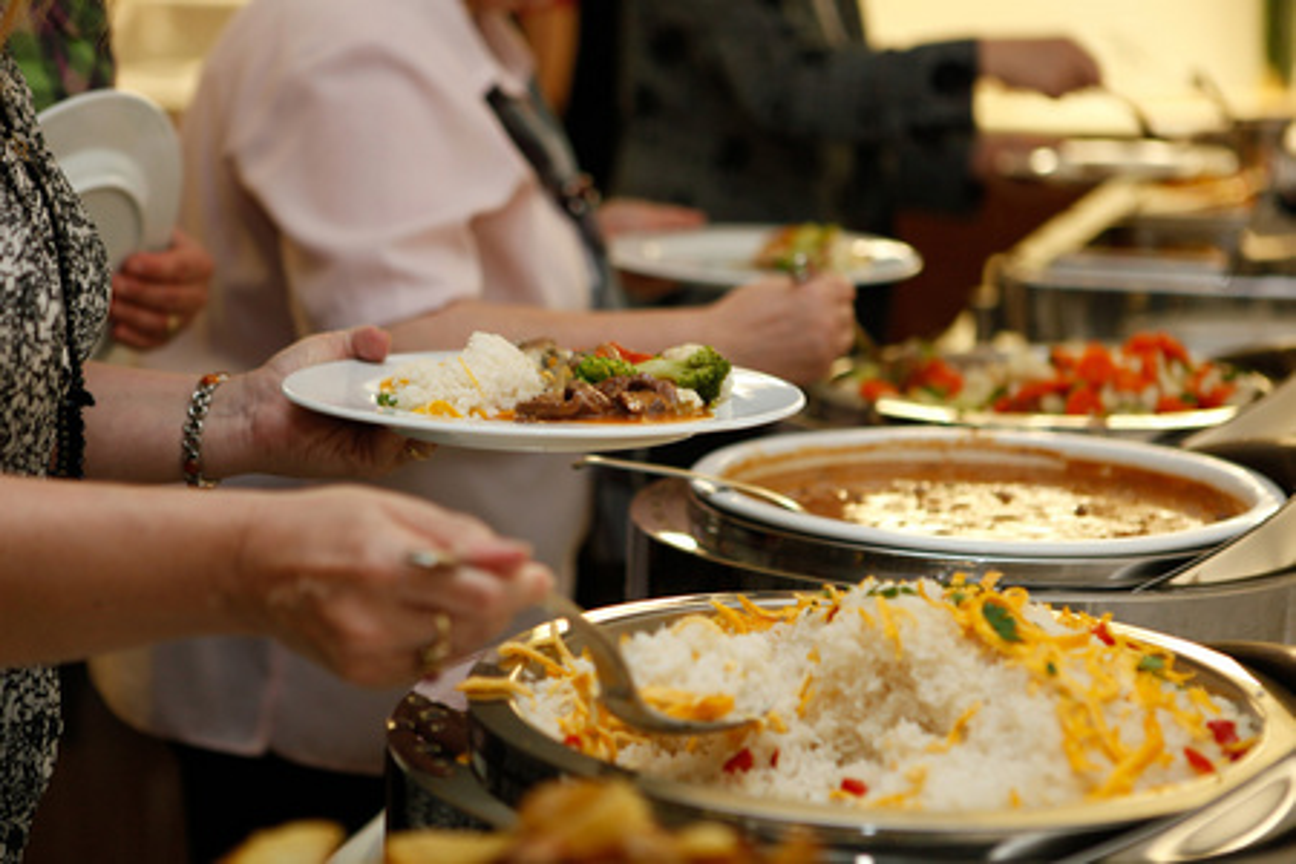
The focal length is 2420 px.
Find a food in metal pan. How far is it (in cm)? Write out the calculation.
Position in the image: (897, 704)
Endpoints: (465, 686), (1254, 721)
Size in the image = sqrt((1254 - 465)^2 + (721 - 686)^2) = 790 px
Real size: about 36.7 cm
Depth = focal length * real size / size in the image = 2420 * 36.7 / 790 = 112.4 cm
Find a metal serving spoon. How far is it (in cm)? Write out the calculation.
Position in the image: (603, 663)
Endpoints: (416, 551), (712, 732)
Size in the image = sqrt((712 - 416)^2 + (732 - 551)^2) = 347 px
Real size: about 15.7 cm
Depth = focal length * real size / size in the image = 2420 * 15.7 / 347 = 109.5 cm
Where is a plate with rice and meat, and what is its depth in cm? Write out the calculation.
Position in the image: (548, 396)
Endpoints: (283, 390), (802, 401)
Size in the image = sqrt((802 - 283)^2 + (401 - 390)^2) = 519 px
Real size: about 27.4 cm
Depth = focal length * real size / size in the image = 2420 * 27.4 / 519 = 127.8 cm
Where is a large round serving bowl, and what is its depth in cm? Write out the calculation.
Position in the image: (989, 462)
Endpoints: (695, 485), (1277, 508)
Size in the image = sqrt((1277 - 695)^2 + (508 - 485)^2) = 582 px
Real size: about 39.1 cm
Depth = focal length * real size / size in the image = 2420 * 39.1 / 582 = 162.6 cm
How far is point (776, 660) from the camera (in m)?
1.176
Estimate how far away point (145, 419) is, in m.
1.399
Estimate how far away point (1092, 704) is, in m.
1.090
